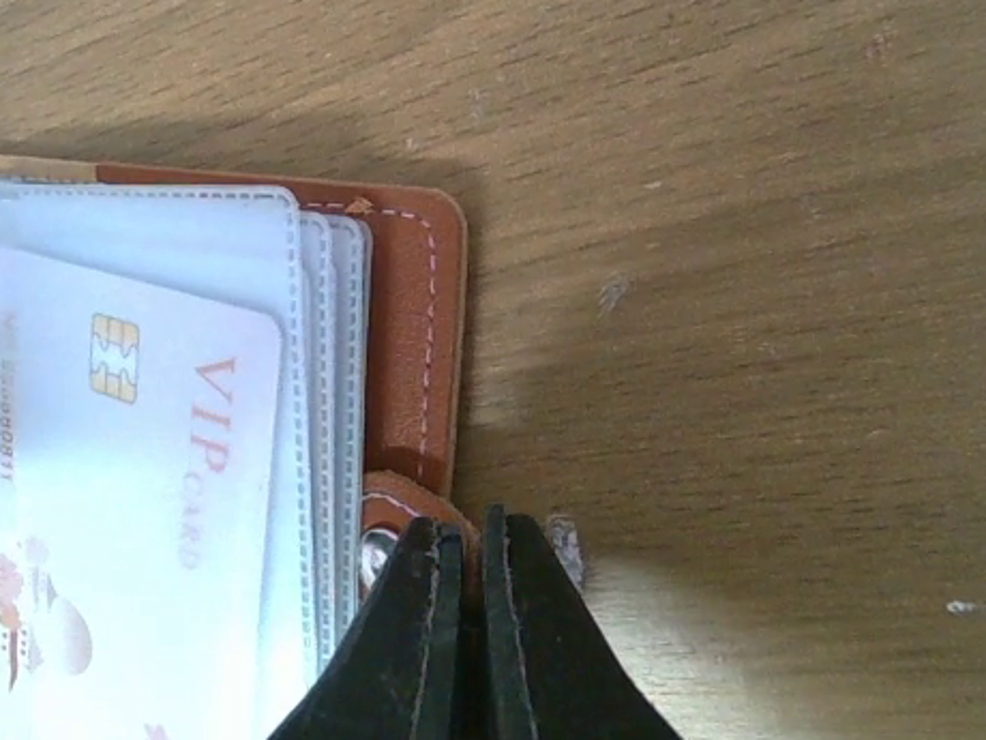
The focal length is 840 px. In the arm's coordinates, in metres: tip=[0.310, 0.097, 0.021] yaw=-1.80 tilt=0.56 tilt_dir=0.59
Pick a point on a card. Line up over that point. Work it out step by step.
Card: pixel (129, 389)
Spot straight below the gripper: (511, 528)
Gap right in the image ≈ -0.049 m
Gap up in the image ≈ 0.016 m
Image right, in the arm's axes = (cos(yaw), sin(yaw)) = (cos(-1.80), sin(-1.80)) = (-0.227, -0.974)
Image up, in the arm's axes = (-sin(yaw), cos(yaw)) = (0.974, -0.227)
Move = gap right * image right + gap up * image up = -0.049 * (-0.227, -0.974) + 0.016 * (0.974, -0.227) = (0.027, 0.044) m
New position = tip + move = (0.310, 0.097) + (0.027, 0.044) = (0.337, 0.141) m
Length of the move = sqrt(0.027^2 + 0.044^2) = 0.052 m
Lined up before the move (within 0.02 m)? 0.052 >= 0.02, so no
